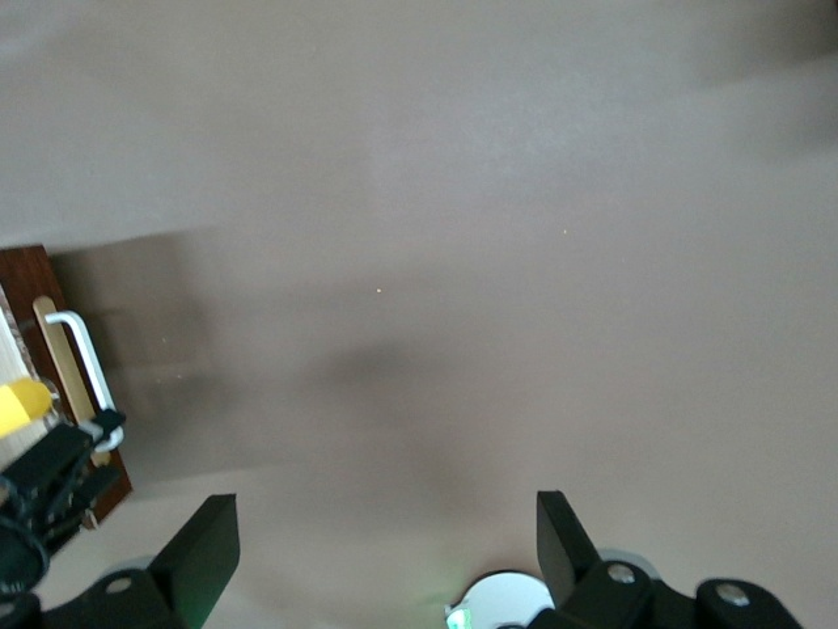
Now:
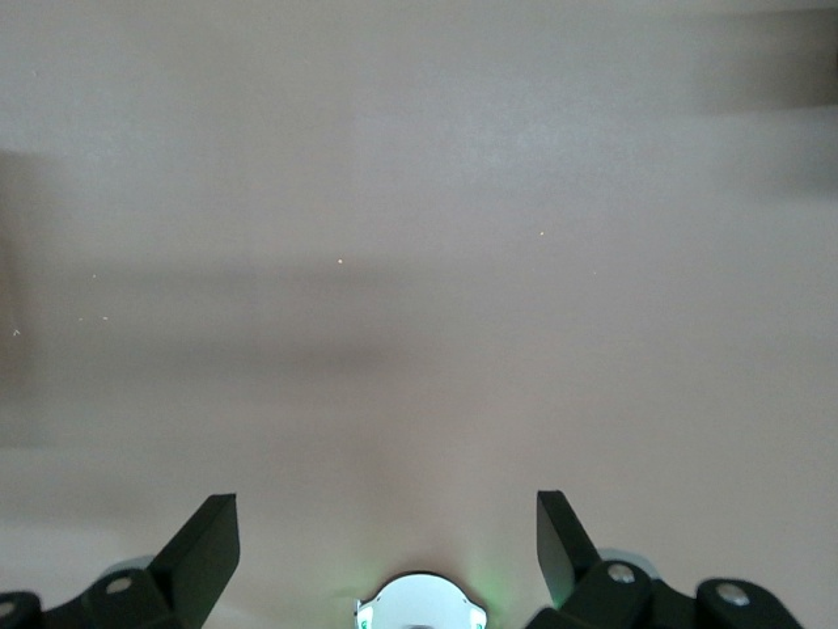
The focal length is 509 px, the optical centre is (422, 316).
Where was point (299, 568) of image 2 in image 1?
[386, 580]
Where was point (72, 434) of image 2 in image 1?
[166, 483]
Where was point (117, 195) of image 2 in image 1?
[172, 264]
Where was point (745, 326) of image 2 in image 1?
[787, 287]
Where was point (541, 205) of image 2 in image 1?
[559, 204]
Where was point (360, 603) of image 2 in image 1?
[449, 607]
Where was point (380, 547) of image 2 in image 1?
[459, 551]
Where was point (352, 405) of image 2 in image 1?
[411, 421]
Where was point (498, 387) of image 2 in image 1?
[547, 384]
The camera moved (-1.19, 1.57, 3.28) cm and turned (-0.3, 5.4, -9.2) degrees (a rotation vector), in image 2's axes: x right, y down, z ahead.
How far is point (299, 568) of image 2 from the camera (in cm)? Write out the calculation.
In image 1: (386, 580)
Lens distortion: small
Without the rotation = (386, 580) rotated by (0.3, -5.4, 9.2) degrees = (295, 567)
Disparity in x = 295 - 299 = -4 px, too small to triangulate
Depth ≈ 73.6 cm
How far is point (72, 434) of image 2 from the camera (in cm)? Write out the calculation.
In image 1: (166, 483)
Lens distortion: small
Without the rotation = (166, 483) rotated by (0.3, -5.4, 9.2) degrees = (78, 440)
Disparity in x = 78 - 72 = 6 px, too small to triangulate
Depth ≈ 69.2 cm
